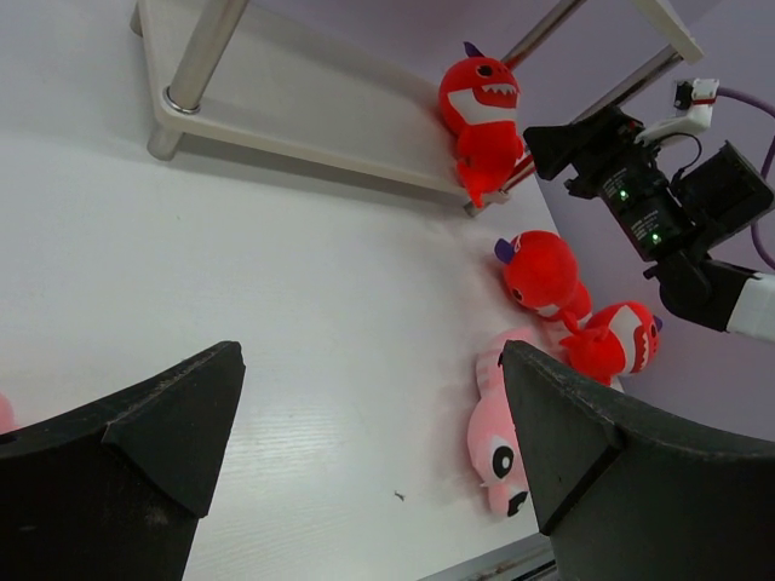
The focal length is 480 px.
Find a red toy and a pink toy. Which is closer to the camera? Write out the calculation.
Red toy: pixel (541, 269), depth ≈ 63.2 cm
Pink toy: pixel (493, 448), depth ≈ 44.4 cm
Depths: 44.4 < 63.2
Closer to the camera: pink toy
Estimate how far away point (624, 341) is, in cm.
70.2
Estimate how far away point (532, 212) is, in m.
0.885
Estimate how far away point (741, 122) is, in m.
0.735
